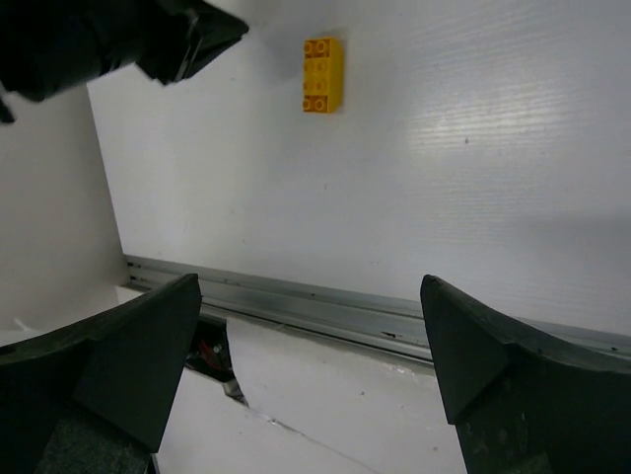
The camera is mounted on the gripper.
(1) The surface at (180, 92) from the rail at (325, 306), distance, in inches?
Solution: approx 13.7 in
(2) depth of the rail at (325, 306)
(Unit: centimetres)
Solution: 43.6 cm.
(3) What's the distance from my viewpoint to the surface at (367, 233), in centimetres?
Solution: Its depth is about 37.1 cm.
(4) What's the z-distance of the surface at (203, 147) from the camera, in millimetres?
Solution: That's 515 mm.
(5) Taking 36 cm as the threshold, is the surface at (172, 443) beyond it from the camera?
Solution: yep
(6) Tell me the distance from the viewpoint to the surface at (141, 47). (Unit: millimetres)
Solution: About 306 mm from the camera.
